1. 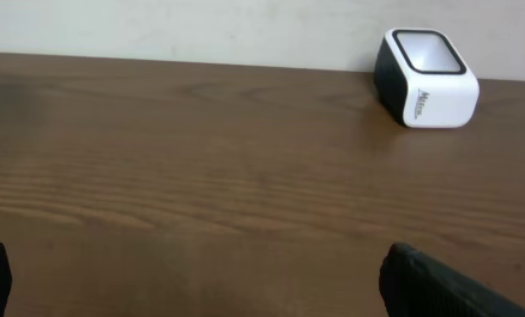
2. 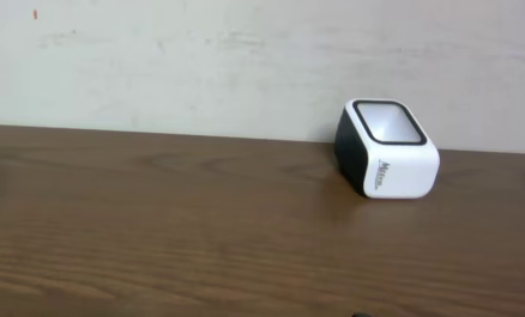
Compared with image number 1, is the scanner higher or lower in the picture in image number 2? lower
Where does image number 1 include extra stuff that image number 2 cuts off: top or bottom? bottom
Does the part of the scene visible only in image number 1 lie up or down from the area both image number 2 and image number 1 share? down
